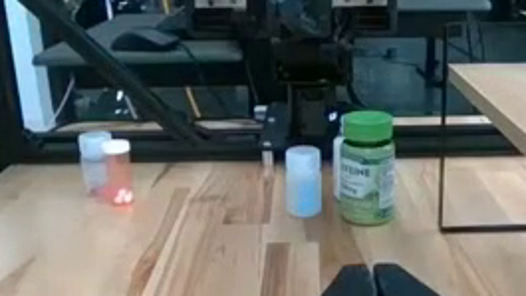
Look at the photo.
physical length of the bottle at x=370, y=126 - 0.10 m
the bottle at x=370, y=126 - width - 0.05 m
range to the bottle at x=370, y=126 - 0.55 m
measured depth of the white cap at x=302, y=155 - 0.59 m
